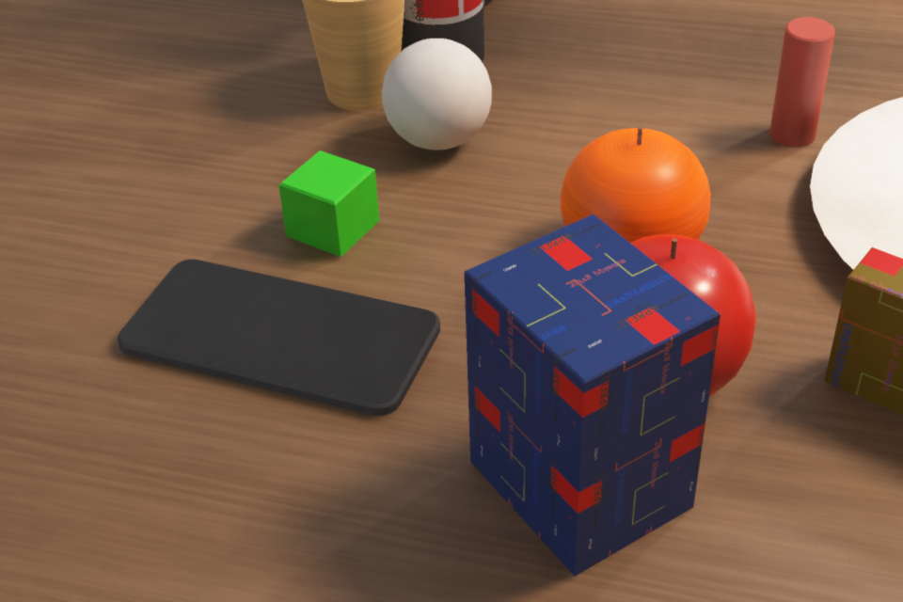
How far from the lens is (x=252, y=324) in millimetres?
658

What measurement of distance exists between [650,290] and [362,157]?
322 mm

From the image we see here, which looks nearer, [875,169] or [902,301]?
[902,301]

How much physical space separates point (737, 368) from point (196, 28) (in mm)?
507

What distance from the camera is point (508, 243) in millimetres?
716

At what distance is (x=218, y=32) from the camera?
35.81 inches

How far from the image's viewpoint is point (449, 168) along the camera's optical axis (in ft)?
2.534

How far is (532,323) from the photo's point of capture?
49.1 centimetres

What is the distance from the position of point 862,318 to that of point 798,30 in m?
0.222

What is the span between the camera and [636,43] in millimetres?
879

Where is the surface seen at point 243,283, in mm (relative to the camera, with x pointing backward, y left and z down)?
(-683, 112, -9)

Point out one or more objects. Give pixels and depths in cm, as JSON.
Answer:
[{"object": "phone", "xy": [283, 336], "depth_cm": 65.0}, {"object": "block", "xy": [329, 202], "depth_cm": 68.7}]

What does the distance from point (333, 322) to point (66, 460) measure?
148 millimetres

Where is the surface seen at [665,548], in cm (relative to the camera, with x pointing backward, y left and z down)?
(-55.1, -9.2, 10.7)

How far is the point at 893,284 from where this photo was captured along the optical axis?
22.63 inches

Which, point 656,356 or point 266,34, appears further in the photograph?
point 266,34

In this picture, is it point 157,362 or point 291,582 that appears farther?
point 157,362

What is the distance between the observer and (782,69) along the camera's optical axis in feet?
2.471
